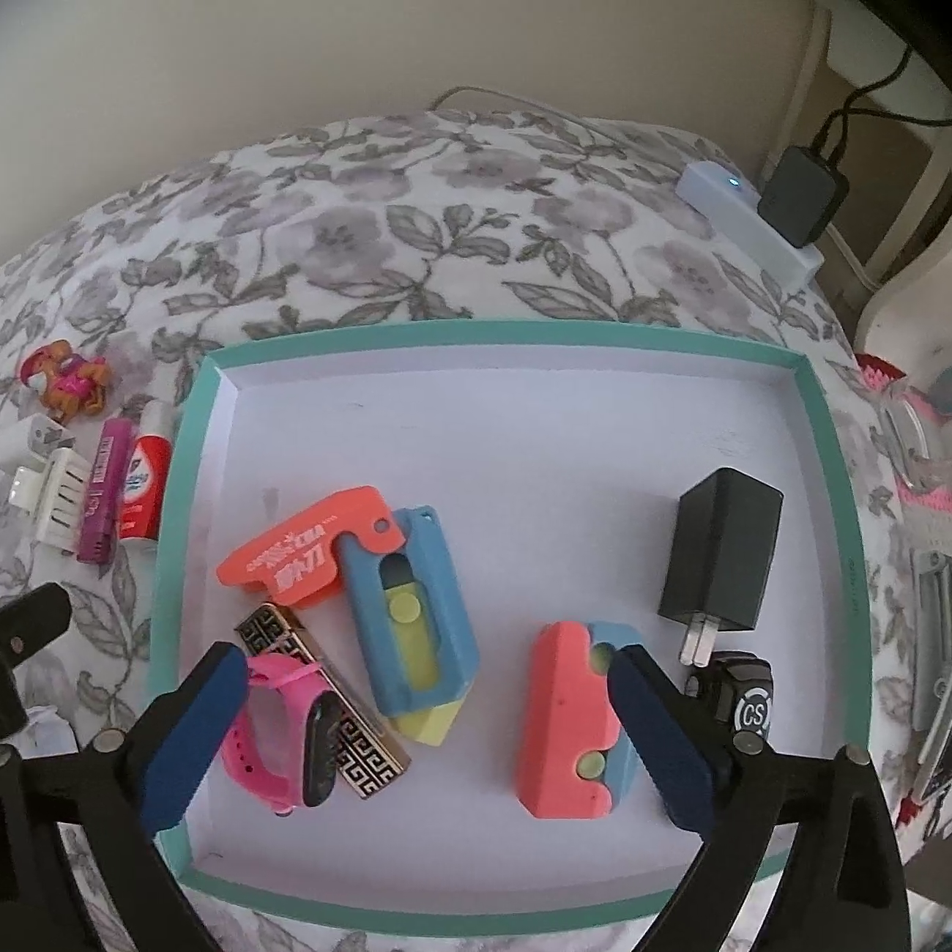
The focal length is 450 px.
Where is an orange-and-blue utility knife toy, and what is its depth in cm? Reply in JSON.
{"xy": [393, 563], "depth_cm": 15.7}
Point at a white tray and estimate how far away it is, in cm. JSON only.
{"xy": [552, 444], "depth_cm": 18.1}
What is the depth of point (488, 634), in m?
0.162
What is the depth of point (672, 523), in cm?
16.7
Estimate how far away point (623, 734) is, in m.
0.128
